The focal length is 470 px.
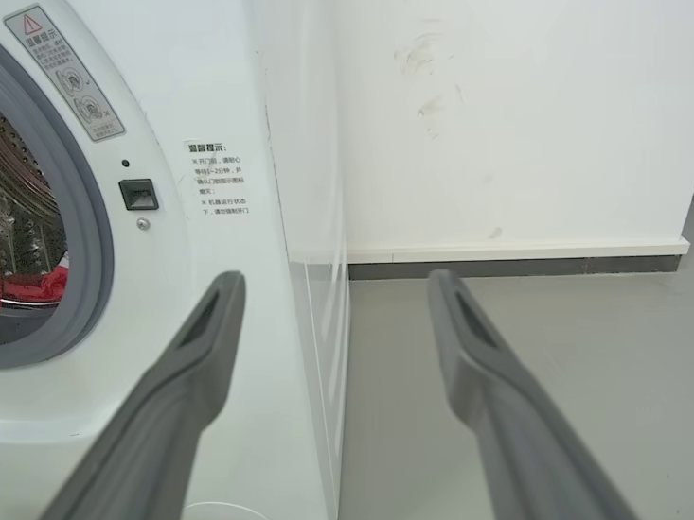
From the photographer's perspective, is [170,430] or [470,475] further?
[470,475]

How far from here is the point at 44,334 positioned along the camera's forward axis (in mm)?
385

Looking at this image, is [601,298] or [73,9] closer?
[73,9]

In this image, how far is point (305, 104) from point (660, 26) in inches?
27.42

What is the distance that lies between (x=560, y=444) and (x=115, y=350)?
405mm

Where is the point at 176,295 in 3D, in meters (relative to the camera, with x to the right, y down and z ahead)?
(-0.132, 0.027, 0.355)

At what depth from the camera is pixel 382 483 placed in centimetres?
63.7

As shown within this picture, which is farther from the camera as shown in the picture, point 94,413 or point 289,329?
point 94,413

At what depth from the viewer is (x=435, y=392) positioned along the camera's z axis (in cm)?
76.8

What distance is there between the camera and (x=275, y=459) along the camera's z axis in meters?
0.434

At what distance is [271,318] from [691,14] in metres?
0.851

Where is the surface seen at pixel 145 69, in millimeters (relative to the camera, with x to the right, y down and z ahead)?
(-110, -104, 247)

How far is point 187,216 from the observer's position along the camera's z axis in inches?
11.60

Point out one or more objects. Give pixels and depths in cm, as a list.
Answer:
- white wall (532, 65): 79.6 cm

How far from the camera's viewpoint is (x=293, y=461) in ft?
1.424

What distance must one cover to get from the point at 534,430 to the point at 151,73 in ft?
0.843

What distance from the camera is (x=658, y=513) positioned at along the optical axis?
0.577 m

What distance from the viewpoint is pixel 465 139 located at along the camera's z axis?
871 mm
